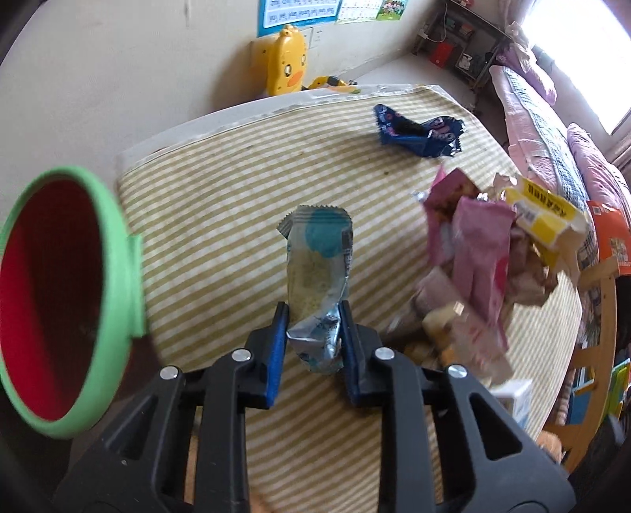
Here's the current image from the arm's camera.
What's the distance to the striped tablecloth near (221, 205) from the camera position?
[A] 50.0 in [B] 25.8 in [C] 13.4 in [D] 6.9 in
[D]
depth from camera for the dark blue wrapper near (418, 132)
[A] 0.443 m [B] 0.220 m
[B]
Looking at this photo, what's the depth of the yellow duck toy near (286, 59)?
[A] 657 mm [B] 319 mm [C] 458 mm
[C]
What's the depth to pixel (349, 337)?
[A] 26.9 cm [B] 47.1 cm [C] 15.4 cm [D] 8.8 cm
[D]
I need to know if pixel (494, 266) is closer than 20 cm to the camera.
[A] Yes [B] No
[A]
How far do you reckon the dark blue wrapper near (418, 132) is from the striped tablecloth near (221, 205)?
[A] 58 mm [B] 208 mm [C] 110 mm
[B]
